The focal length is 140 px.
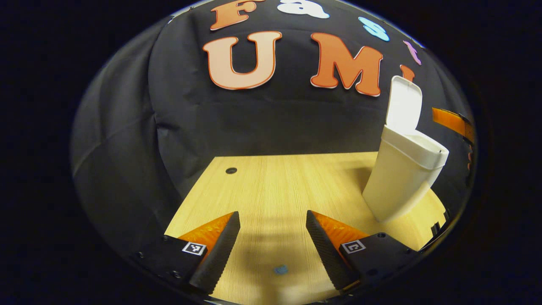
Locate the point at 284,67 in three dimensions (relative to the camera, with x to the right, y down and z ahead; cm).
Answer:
(4.9, -35.8, 39.3)

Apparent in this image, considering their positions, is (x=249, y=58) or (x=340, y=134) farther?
(x=340, y=134)

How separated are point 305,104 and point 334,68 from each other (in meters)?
0.212

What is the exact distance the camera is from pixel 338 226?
101 mm

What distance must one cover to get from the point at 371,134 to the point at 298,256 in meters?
0.652

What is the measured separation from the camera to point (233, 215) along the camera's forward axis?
0.138 metres

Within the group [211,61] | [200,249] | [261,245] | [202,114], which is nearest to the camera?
[200,249]

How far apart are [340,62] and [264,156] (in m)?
0.574

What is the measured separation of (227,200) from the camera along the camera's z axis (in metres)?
0.378

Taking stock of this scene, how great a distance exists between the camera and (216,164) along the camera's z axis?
56.4 centimetres

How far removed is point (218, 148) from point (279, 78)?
1.399 feet

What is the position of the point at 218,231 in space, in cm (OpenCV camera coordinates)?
(-4.8, 7.8, 9.9)

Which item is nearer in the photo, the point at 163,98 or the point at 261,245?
the point at 261,245

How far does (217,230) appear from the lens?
0.328ft

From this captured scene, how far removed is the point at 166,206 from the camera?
45.3 centimetres

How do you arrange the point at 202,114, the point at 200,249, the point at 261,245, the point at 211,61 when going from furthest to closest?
the point at 202,114 > the point at 211,61 > the point at 261,245 > the point at 200,249

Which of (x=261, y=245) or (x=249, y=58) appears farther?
(x=249, y=58)

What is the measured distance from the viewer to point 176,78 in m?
0.372

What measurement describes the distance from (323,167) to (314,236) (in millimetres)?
455

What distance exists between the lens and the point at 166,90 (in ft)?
1.250

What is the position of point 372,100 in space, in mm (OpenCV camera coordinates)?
(455, -277, 430)

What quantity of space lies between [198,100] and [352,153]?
77.4cm

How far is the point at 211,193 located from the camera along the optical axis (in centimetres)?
40.5
